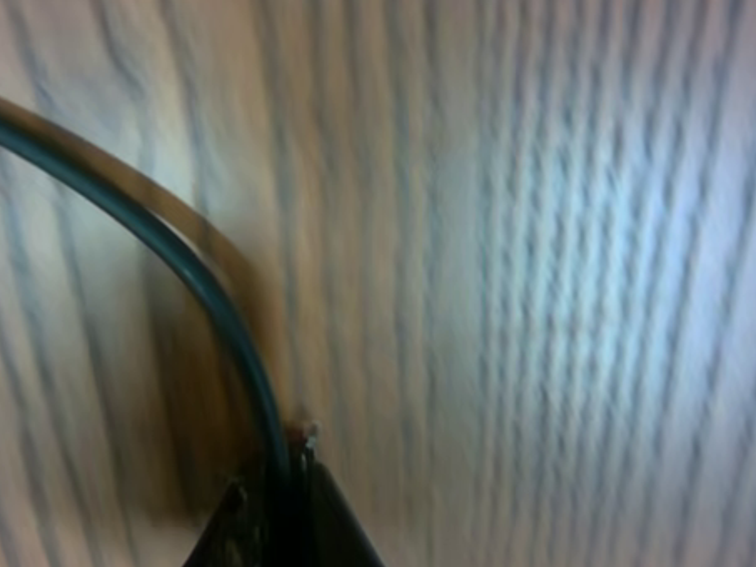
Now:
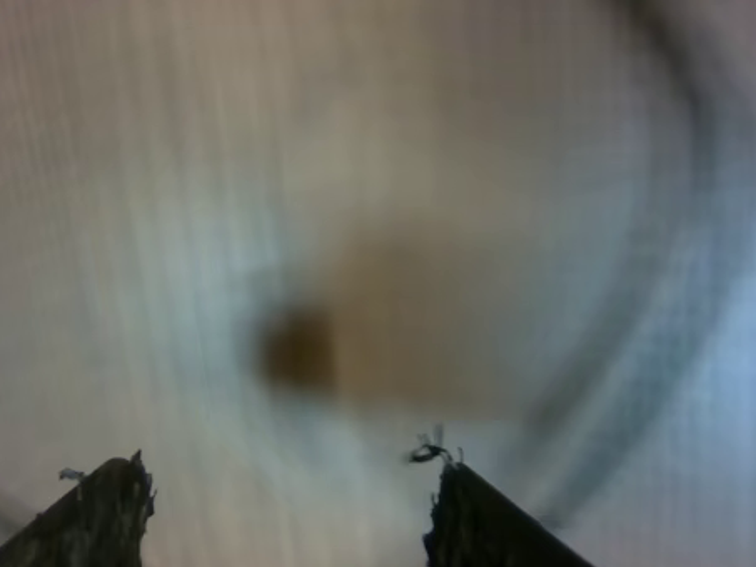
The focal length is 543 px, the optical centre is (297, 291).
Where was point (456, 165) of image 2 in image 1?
[341, 230]
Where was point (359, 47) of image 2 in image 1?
[188, 27]
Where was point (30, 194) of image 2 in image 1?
out of view
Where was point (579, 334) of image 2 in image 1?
[492, 452]
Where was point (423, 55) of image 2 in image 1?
[293, 52]
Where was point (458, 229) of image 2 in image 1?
[340, 319]
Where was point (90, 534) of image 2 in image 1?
on the gripper
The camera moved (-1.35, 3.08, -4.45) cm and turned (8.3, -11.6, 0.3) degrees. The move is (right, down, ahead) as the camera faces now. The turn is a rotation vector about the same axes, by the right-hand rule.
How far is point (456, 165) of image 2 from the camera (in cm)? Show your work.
Match in image 1: (341, 230)
Lens distortion: small
Corrected for the turn = (341, 230) rotated by (-8.3, 11.6, -0.3) degrees = (455, 308)
Parallax in y = 308 − 165 = 143 px
Pixels from centre = 308 − 291 = 17 px
Depth = (focal length × move down − pixels from centre × move ahead) ÷ parallax = (543 × 3.08 − 17 × (-4.45)) ÷ 143 = (1672.44 − (-75.65)) ÷ 143 = 1748.09 ÷ 143 = 12.2 cm
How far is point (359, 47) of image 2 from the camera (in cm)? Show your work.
Match in image 1: (188, 27)
Lens distortion: small
Corrected for the turn = (188, 27) rotated by (-8.3, 11.6, -0.3) degrees = (301, 123)
Parallax in y = 123 − 47 = 76 px
Pixels from centre = 123 − 291 = -168 px
Depth = (focal length × move down − pixels from centre × move ahead) ÷ parallax = (543 × 3.08 − (-168) × (-4.45)) ÷ 76 = (1672.44 − 747.6) ÷ 76 = 924.84 ÷ 76 = 12.2 cm
